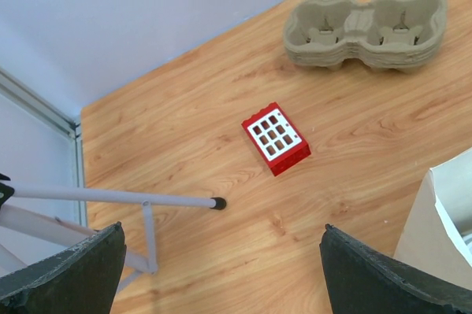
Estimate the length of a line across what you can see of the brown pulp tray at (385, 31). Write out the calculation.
Real size ≈ 20.9 cm
Edges: (284, 35), (443, 35)
Size in pixels = 443 − 284 = 159 px
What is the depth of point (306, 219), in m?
0.471
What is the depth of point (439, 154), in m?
0.439
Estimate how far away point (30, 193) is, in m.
0.293
